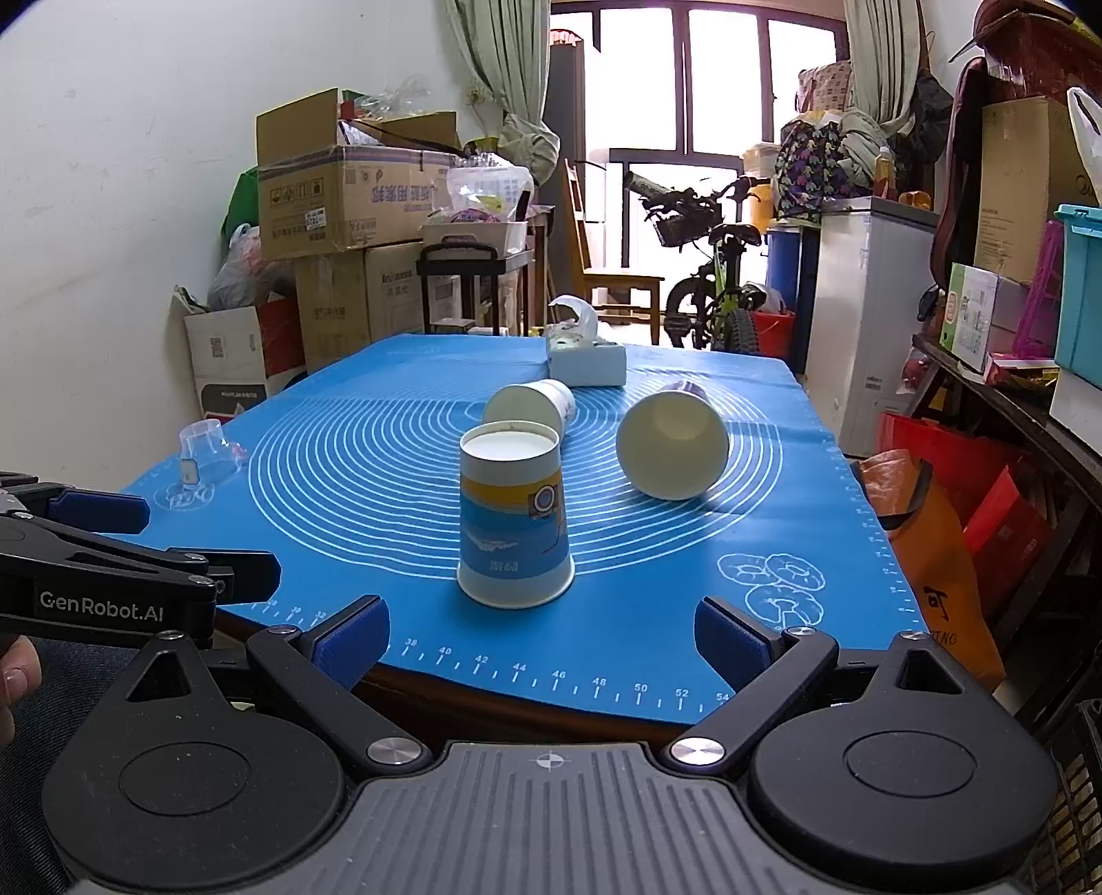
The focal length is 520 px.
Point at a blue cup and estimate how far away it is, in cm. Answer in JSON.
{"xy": [516, 517], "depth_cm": 25.0}
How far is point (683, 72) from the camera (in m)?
2.309
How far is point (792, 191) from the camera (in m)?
1.675
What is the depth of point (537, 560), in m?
0.261
